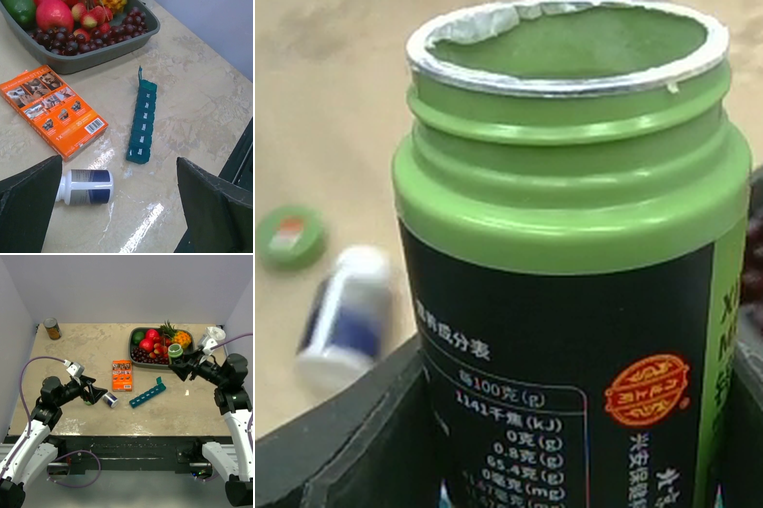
(1) Quick one: depth of pixel <476, 472>?
A. 259 millimeters B. 172 millimeters C. 114 millimeters D. 75 millimeters
Solution: C
(2) Along the viewing direction, how far away is the green bottle at <571, 344>?
A. 56 millimeters B. 96 millimeters C. 33 millimeters
Solution: B
(3) Is the distance from the camera to the small round green cap at <290, 235> greater than the distance to pixel <566, 184>?
A. No B. Yes
Solution: B
(4) please estimate depth for pixel <476, 299>
A. 201 millimeters B. 97 millimeters C. 415 millimeters D. 47 millimeters
Solution: B
(5) Distance of the small round green cap at <290, 235> relative to pixel <476, 299>?
A. 507 millimeters B. 329 millimeters
Solution: A
(6) Which object, pixel <329, 8> or pixel <550, 218>, has more distance to the camera?
A. pixel <550, 218> B. pixel <329, 8>
Solution: B
(7) What's the camera's distance to pixel <618, 272>?
A. 196 millimeters B. 90 millimeters C. 42 millimeters
Solution: B
(8) Tell me how far it is between the green bottle at <571, 344> and pixel <618, 272>. Measure in millimeters.
Solution: 12 millimeters
